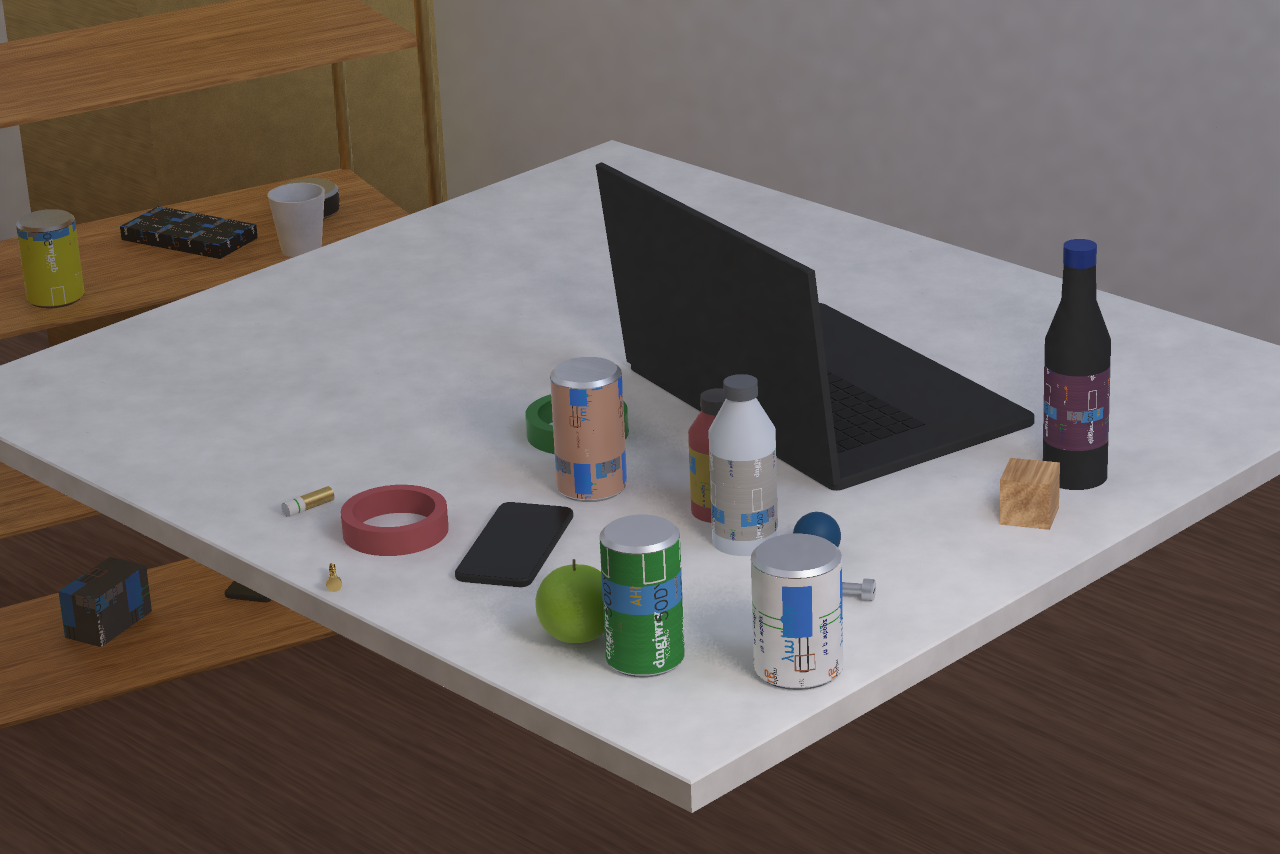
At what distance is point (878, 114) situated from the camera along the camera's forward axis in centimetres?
484.5

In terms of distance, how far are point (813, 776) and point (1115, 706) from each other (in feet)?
1.40

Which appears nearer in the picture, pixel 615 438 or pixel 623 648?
pixel 623 648

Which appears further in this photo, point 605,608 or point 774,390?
point 774,390

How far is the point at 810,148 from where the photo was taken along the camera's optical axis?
490.6 cm

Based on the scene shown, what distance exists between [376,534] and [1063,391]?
25.04 inches

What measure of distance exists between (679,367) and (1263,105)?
1.98 m

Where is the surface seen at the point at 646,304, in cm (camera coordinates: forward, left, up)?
(296.6, -0.6, 12.1)

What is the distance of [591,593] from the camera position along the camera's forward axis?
2511mm

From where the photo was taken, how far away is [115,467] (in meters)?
2.90

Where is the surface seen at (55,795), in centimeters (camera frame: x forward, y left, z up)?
(381.2, 74.3, -46.8)

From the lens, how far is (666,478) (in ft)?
9.26

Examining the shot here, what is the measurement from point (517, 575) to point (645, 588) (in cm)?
22.5

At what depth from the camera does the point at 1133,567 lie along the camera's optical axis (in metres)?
4.25

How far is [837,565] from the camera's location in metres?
2.43

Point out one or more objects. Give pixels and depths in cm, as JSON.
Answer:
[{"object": "bottle", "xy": [742, 470], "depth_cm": 263.9}]

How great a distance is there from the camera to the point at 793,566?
2.42 metres

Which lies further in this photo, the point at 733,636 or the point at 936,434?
the point at 936,434
